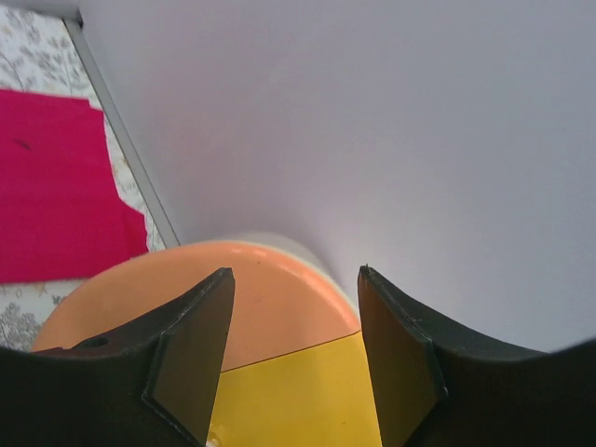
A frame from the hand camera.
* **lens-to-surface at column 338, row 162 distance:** 13 inches
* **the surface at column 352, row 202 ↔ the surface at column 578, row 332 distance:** 8 inches
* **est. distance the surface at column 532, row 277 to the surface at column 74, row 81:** 24 inches
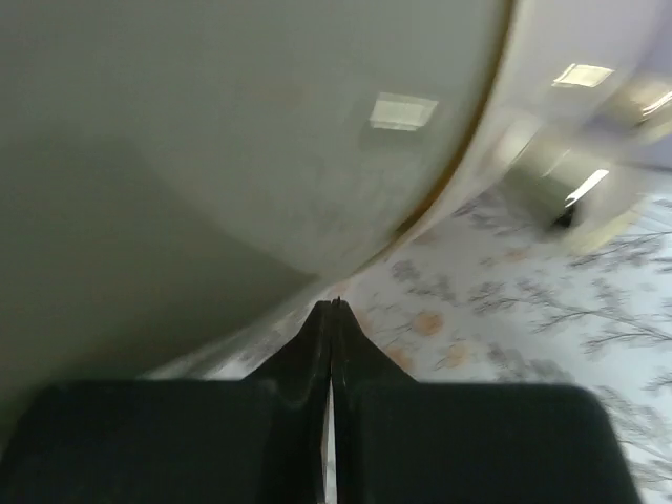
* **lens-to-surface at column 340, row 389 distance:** 3 inches
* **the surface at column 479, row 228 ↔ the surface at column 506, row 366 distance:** 4 inches
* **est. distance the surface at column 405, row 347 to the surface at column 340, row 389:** 7 inches
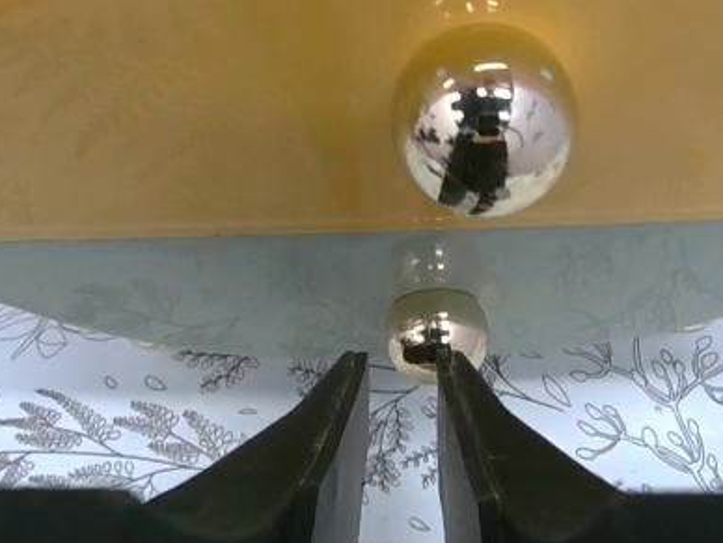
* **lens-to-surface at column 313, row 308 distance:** 6 inches
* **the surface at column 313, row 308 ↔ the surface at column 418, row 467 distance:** 3 inches
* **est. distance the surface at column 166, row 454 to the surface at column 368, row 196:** 5 inches
